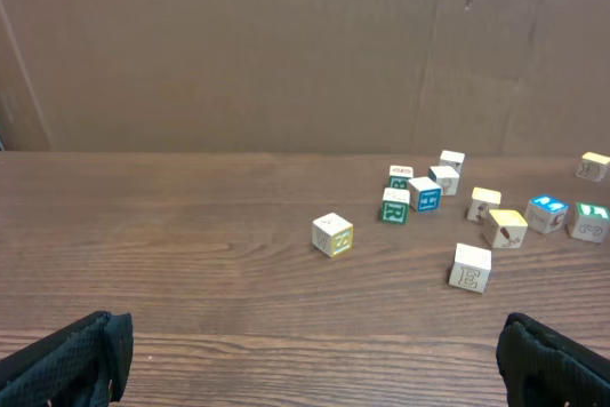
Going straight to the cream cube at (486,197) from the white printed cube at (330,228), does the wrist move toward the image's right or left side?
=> right
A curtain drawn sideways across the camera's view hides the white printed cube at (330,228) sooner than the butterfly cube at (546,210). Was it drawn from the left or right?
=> left
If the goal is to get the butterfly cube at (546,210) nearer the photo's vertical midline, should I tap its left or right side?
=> right
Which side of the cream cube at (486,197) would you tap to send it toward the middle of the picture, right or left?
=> right
